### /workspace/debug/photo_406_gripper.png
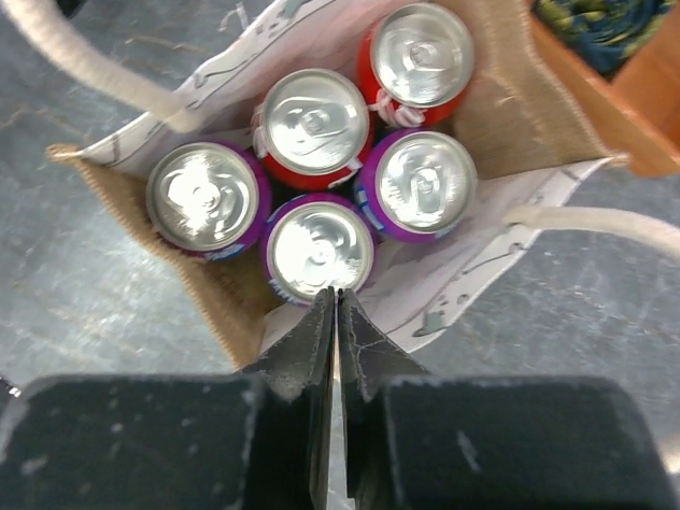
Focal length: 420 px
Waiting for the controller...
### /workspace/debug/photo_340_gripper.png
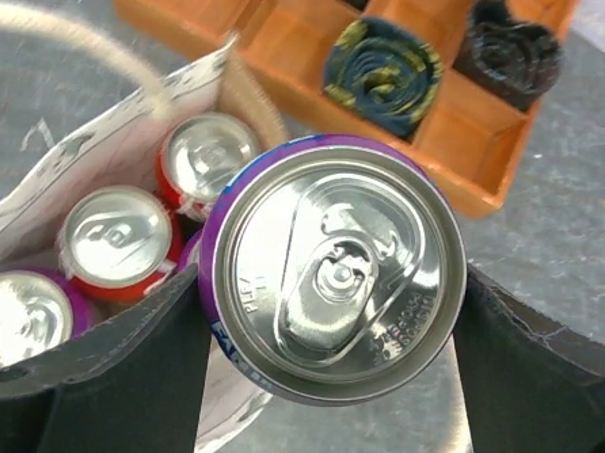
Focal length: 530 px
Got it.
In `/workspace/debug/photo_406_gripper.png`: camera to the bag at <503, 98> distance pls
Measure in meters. 0.215m
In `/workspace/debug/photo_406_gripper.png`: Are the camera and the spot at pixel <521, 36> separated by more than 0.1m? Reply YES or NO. YES
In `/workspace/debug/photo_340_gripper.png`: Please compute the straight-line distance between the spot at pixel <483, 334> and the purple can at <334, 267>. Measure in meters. 0.036m
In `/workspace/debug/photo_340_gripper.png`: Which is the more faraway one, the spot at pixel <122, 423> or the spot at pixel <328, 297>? The spot at pixel <328, 297>
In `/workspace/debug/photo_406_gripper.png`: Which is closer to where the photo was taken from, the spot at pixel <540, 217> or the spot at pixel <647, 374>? The spot at pixel <540, 217>
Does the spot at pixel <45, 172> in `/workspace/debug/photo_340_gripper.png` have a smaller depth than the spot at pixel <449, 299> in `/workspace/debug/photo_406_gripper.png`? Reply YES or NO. NO
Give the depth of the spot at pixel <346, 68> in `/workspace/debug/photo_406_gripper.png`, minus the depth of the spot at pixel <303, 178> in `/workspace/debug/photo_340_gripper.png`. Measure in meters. 0.120m
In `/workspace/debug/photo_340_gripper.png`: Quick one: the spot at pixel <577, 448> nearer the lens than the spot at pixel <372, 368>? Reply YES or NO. YES
